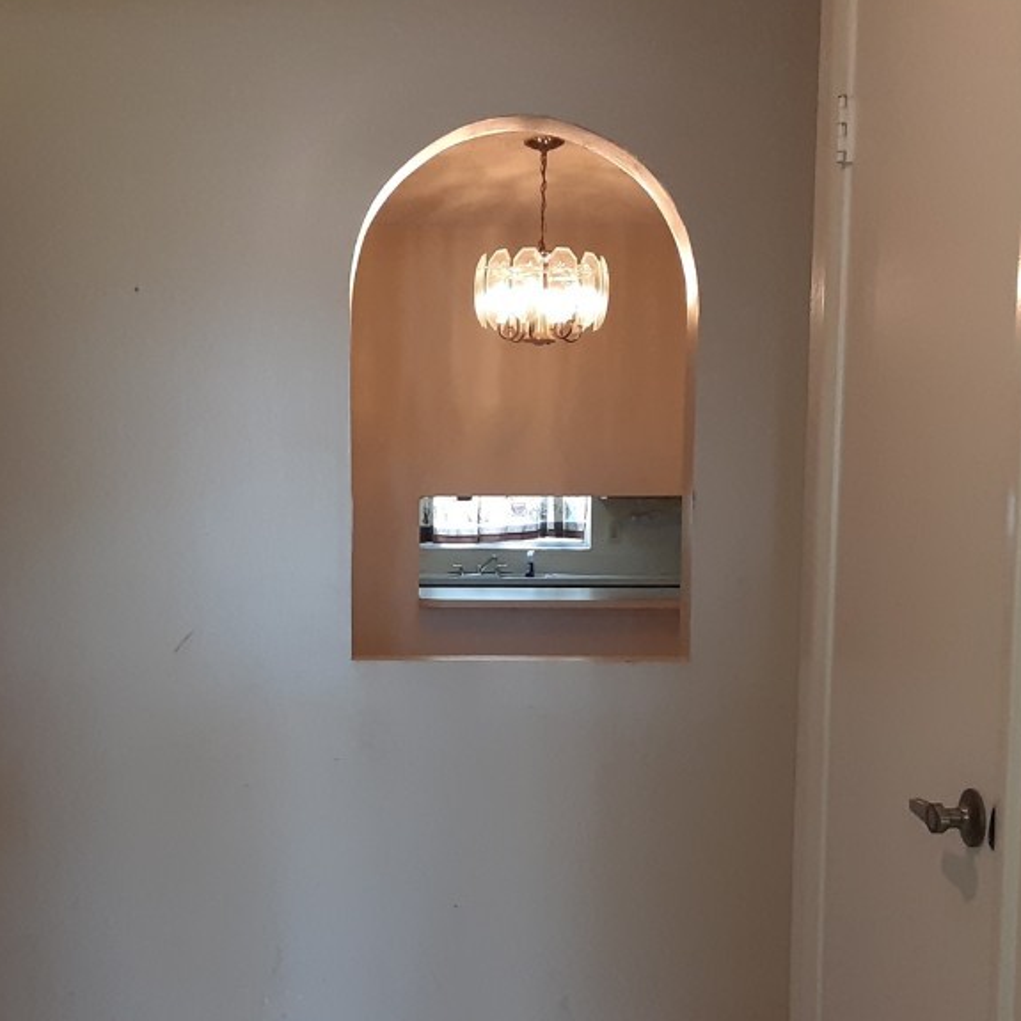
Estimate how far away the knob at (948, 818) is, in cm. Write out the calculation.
Opposite edges: (909, 811), (988, 811)
Actual size ≈ 9.1 cm
Size in pixels = 988 − 909 = 79 px
Focal length ≈ 1420 px
Distance = focal length × actual size ÷ size in pixels = 1420 × 9.1 ÷ 79 = 163.6 cm
